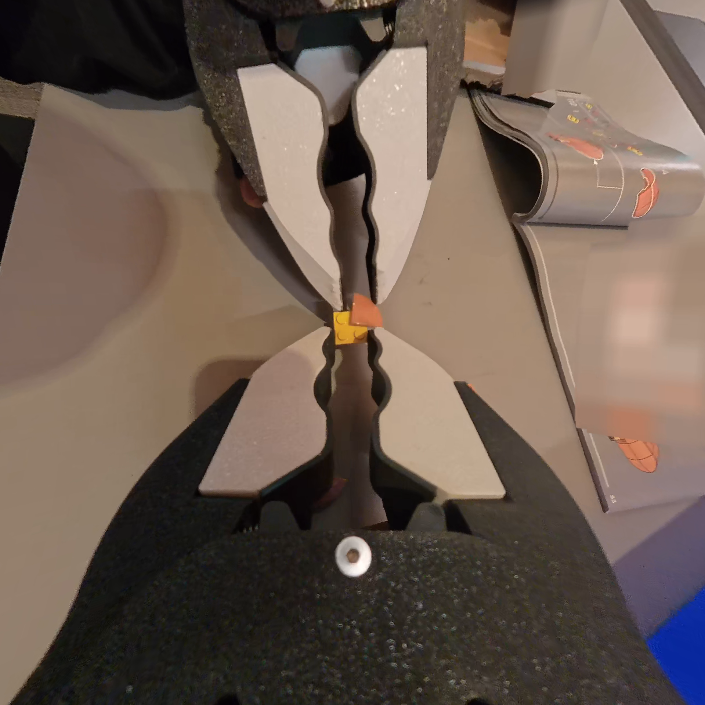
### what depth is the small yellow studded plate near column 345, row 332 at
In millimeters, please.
142 millimeters, roughly.

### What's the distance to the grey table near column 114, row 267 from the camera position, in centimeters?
Estimated at 15.8 centimeters.

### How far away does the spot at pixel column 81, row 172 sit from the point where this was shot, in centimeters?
Roughly 17.2 centimeters.

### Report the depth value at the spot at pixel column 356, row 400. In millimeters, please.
I'd say 158 millimeters.

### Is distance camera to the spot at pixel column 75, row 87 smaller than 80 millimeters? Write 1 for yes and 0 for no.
0

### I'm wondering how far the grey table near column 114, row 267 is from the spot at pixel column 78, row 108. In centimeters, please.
Roughly 11.9 centimeters.

